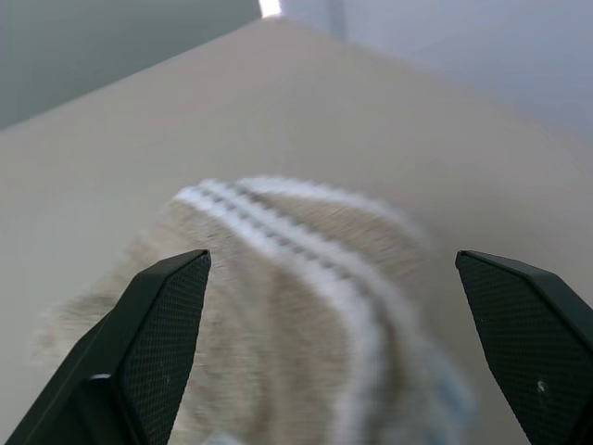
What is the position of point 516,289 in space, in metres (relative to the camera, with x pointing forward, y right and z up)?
(0.076, 0.047, -0.014)

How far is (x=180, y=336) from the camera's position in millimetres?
79

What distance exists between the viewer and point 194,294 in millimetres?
92

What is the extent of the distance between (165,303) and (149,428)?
0.022m

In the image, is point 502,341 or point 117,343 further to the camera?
point 502,341

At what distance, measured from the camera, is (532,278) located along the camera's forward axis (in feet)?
0.241

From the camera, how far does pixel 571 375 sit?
0.201ft

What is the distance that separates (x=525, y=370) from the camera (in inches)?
2.88

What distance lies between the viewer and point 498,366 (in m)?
0.083

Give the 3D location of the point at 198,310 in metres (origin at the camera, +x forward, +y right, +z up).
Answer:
(0.096, -0.025, -0.023)

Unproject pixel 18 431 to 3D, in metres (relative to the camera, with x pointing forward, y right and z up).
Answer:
(0.052, -0.039, -0.030)

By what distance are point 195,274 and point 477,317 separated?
0.073m

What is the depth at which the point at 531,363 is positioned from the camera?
0.071 metres

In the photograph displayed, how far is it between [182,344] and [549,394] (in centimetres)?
7.3

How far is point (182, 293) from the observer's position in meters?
0.082

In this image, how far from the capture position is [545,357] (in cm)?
6.7

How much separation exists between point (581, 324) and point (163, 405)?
0.250ft

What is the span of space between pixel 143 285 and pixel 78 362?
19 mm
